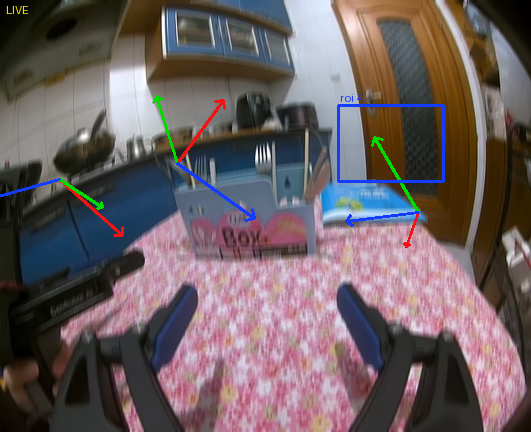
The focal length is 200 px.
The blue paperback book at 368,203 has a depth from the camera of 38 cm.
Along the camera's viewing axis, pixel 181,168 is 30 cm out.
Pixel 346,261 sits 23 cm from the camera.
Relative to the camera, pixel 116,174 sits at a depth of 51 cm.
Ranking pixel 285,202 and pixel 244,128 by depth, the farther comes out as pixel 244,128.
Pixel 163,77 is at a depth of 87 cm.
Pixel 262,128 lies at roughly 99 cm from the camera.
